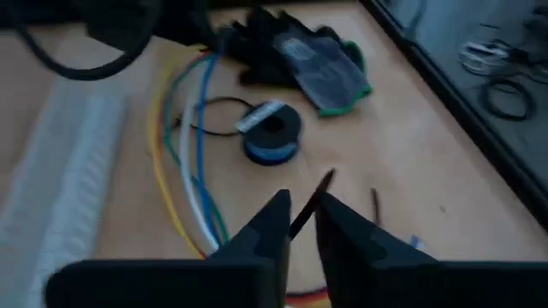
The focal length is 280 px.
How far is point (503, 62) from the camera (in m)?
1.787
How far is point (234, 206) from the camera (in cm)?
28.8
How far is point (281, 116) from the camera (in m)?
0.315
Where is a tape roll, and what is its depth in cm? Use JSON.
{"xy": [271, 138], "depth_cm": 29.9}
